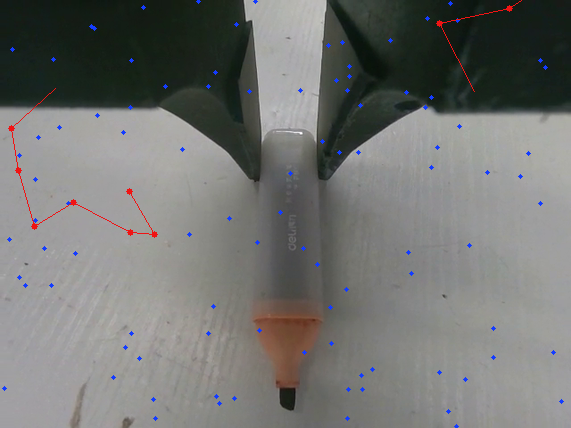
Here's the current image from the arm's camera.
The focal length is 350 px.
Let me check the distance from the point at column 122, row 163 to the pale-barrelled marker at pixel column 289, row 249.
about 8.7 centimetres
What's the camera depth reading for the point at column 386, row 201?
about 14.5 centimetres
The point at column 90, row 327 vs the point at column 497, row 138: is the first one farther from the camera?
no
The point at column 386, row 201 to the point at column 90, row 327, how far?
about 12.2 centimetres
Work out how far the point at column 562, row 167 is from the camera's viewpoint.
about 15.3 centimetres
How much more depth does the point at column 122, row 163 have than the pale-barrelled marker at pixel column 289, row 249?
about 3.2 centimetres
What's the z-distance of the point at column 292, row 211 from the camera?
about 12.8 centimetres
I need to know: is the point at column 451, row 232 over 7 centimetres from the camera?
yes
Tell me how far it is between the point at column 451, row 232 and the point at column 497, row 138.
about 5.8 centimetres
